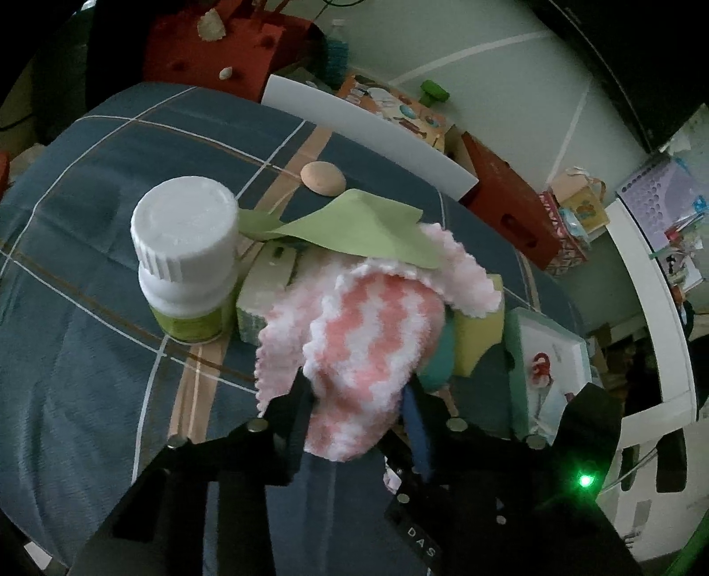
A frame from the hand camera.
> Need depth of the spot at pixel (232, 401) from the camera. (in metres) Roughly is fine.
It's roughly 0.16 m from the lens.
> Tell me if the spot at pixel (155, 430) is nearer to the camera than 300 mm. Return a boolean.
true
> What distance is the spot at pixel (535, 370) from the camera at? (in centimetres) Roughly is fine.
Roughly 29 cm.
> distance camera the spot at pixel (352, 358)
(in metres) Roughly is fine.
It's roughly 0.10 m from the lens.
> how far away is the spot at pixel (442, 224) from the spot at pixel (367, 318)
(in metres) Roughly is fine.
Around 0.30 m.
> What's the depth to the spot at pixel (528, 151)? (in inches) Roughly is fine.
About 23 in from the camera.
